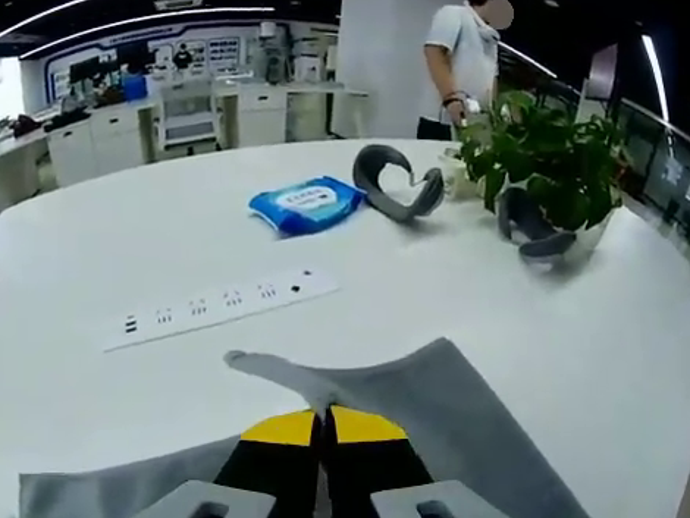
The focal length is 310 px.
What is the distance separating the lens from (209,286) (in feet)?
1.147

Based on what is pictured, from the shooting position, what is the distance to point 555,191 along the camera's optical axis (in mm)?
461

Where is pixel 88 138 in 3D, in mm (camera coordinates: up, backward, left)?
(935, -1623, 1925)

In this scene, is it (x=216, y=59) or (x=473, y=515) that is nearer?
(x=473, y=515)

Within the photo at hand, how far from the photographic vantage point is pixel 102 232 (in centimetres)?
41.7

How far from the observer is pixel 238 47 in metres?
4.515

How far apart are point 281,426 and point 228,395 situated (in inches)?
7.37

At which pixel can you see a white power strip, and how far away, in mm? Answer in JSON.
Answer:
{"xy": [222, 307], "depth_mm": 326}

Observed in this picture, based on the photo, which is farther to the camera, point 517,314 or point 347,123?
point 347,123

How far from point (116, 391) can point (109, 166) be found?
2420mm

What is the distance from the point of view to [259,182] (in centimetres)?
60.9

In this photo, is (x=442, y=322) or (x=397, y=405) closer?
(x=397, y=405)

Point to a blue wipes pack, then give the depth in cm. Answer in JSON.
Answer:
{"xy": [306, 203], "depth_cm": 49.5}

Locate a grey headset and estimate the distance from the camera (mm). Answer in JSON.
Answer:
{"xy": [398, 185], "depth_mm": 674}

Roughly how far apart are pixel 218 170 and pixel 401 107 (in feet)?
7.883

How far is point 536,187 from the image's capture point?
1.561 ft

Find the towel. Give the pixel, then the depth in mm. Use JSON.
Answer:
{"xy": [464, 424], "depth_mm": 236}

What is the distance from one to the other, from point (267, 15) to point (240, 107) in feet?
13.241

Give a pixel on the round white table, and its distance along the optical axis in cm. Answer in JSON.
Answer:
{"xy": [523, 307], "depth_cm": 38.1}

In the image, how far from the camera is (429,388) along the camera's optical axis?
10.54 inches

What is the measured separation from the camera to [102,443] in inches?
6.63

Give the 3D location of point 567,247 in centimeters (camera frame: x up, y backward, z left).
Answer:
(2.3, -42.8, -37.7)

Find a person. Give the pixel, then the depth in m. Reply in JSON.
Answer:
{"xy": [467, 50], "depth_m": 1.028}
